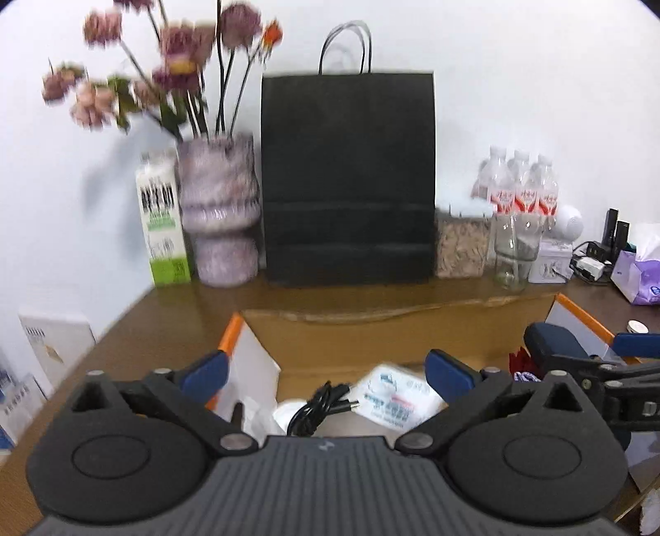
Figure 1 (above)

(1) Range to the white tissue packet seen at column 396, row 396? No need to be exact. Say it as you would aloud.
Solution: twenty centimetres
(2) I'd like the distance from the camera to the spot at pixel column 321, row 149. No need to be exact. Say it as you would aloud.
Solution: forty-one centimetres
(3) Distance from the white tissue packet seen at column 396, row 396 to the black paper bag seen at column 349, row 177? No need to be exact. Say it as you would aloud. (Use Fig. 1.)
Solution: thirty-two centimetres
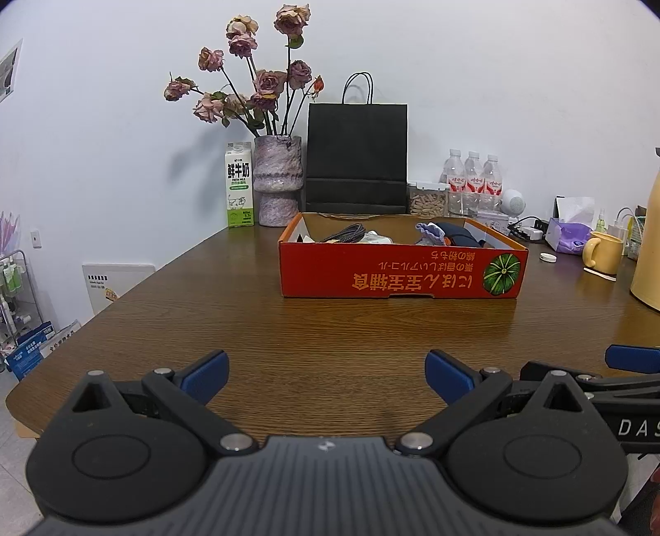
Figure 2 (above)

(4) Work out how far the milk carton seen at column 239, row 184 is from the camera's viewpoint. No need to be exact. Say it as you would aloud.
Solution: seventy-eight centimetres
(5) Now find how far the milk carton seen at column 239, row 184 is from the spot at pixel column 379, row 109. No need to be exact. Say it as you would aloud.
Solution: forty-one centimetres
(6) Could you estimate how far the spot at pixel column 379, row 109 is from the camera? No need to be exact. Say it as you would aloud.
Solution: sixty-eight centimetres
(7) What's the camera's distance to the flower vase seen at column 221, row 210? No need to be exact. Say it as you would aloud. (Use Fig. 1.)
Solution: forty-three centimetres
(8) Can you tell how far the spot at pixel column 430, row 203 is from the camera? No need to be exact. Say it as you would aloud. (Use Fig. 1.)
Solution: forty-three centimetres
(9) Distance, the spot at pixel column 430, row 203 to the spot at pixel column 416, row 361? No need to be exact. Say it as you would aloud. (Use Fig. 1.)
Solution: twenty-five centimetres
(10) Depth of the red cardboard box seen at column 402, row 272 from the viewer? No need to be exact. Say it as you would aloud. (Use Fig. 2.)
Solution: thirty-six centimetres
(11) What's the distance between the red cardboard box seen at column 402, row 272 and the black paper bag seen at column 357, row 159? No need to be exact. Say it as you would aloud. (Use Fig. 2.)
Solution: forty-six centimetres
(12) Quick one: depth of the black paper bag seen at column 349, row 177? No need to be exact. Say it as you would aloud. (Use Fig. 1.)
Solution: forty-two centimetres
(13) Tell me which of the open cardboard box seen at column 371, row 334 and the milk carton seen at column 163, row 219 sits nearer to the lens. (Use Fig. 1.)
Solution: the open cardboard box
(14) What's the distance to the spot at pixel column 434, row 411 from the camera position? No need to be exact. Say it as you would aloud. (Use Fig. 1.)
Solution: nineteen centimetres
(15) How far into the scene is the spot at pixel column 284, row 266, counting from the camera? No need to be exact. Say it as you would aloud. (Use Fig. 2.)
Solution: thirty-six centimetres
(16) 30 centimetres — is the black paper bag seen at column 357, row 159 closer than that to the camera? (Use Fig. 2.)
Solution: nope
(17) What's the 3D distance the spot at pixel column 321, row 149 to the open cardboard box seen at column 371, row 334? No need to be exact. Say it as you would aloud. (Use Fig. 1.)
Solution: twenty-seven centimetres
